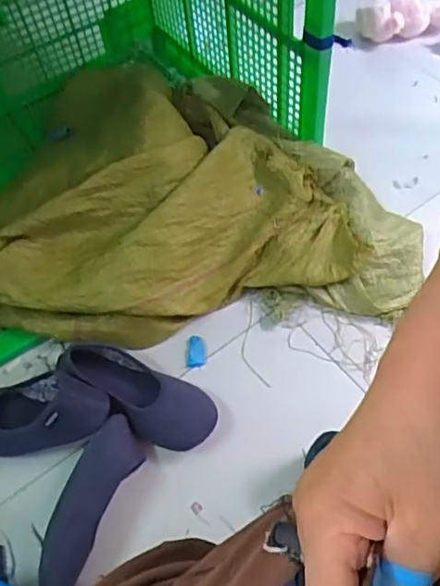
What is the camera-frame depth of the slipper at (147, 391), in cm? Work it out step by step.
Edge pixels: (59, 359), (211, 433)
True size parallel to the image plane ≈ 24.3 cm
Size in the image = sqrt((211 - 59)^2 + (433 - 359)^2) = 169 px
Focal length ≈ 580 px
Depth = focal length * true size / size in the image = 580 * 24.3 / 169 = 83.4 cm
